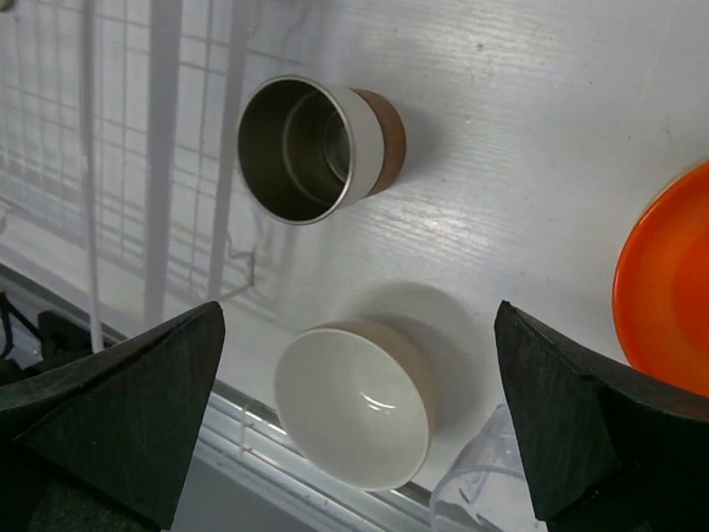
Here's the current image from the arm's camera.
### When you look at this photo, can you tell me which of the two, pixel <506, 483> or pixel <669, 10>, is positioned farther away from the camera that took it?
pixel <506, 483>

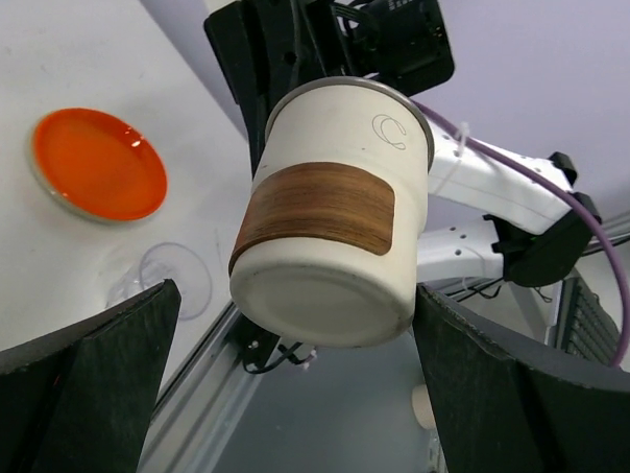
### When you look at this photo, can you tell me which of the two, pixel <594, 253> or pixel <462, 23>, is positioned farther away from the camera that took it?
pixel <594, 253>

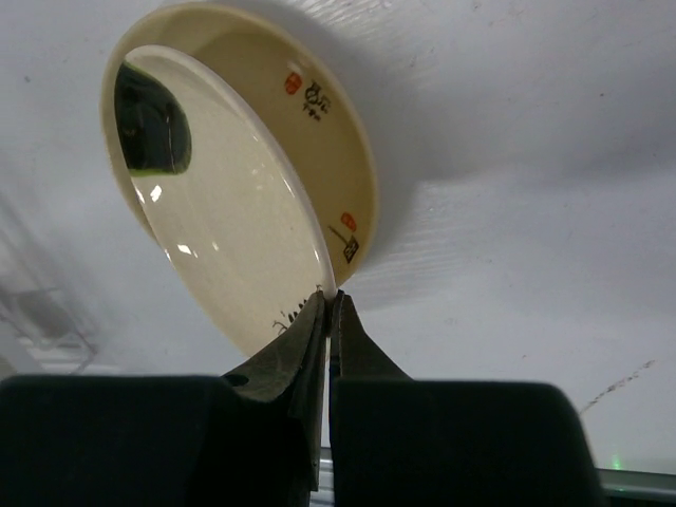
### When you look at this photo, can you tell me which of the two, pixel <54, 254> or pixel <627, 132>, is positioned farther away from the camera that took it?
pixel <54, 254>

